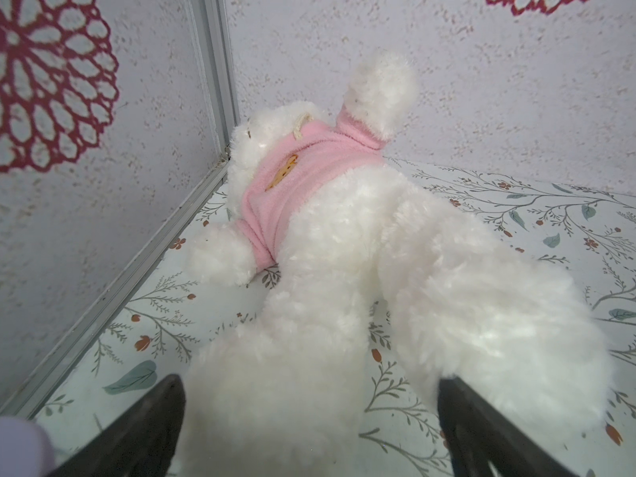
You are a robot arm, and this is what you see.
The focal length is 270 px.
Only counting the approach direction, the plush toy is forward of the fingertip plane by three inches.
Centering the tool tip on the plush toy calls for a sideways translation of one inch to the right.
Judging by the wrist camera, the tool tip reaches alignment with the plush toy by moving up.
